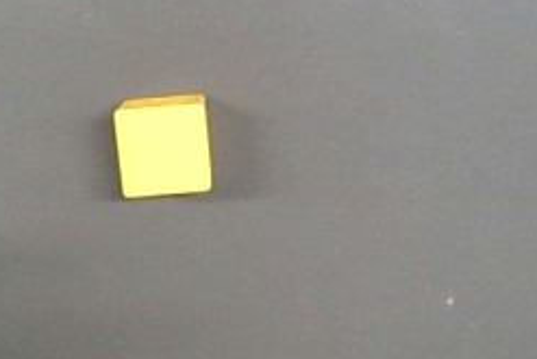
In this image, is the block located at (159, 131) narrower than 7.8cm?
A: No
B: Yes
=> B
